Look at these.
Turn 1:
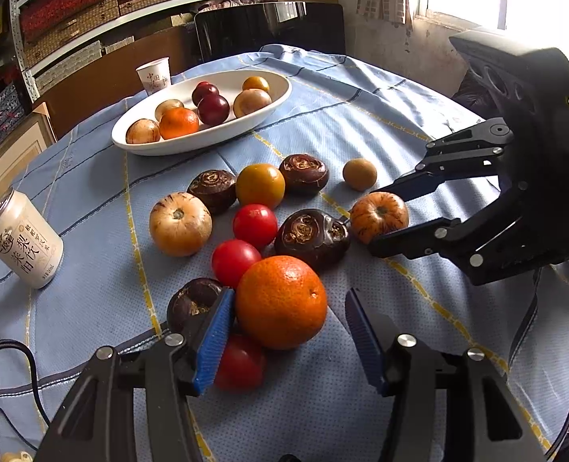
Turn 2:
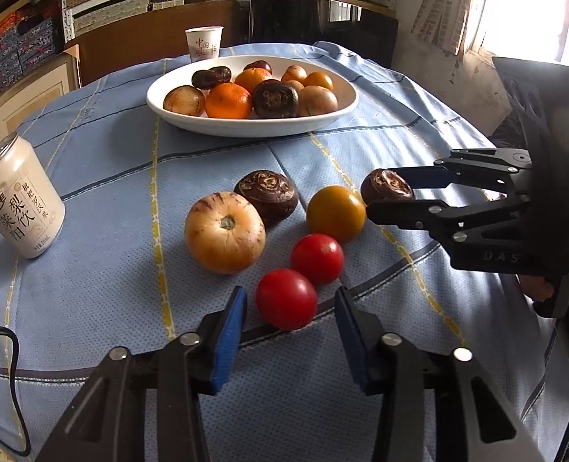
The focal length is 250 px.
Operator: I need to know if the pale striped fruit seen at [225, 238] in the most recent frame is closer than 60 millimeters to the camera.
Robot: No.
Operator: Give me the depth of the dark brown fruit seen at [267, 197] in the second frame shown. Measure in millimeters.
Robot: About 152 millimeters.
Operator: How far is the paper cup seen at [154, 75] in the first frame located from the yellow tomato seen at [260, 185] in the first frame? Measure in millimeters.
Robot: ~421 millimeters
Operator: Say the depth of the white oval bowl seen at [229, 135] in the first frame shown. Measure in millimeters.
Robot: The camera is 236 millimeters from the white oval bowl seen at [229, 135] in the first frame shown.
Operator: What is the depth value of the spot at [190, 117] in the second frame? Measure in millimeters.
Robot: About 181 millimeters.
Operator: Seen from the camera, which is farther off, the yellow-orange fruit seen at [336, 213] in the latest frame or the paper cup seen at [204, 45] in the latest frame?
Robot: Farther: the paper cup
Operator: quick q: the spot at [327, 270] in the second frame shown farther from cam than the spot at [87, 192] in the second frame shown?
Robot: No.
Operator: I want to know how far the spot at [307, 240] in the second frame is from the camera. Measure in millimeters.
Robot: Looks like 131 millimeters.
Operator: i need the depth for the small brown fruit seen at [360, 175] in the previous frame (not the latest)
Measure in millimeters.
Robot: It's roughly 190 millimeters from the lens.
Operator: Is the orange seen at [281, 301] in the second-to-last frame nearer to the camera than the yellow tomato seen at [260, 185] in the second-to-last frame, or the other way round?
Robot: The orange, it seems.
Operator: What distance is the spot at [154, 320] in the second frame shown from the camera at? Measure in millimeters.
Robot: Depth: 119 millimeters.
